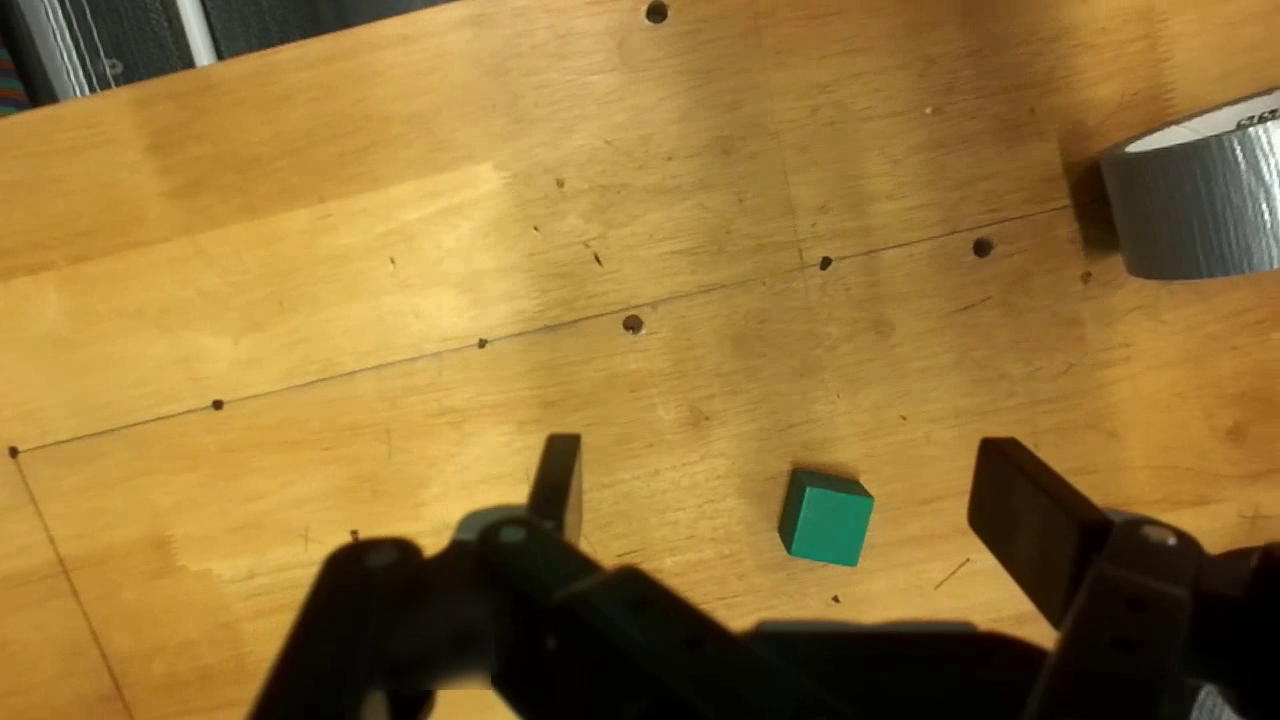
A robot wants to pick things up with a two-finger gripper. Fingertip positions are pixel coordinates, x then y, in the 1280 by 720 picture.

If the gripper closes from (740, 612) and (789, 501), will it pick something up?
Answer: No

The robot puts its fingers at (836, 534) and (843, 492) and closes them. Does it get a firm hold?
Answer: No

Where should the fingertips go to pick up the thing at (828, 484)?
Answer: [[763, 499], [877, 521]]

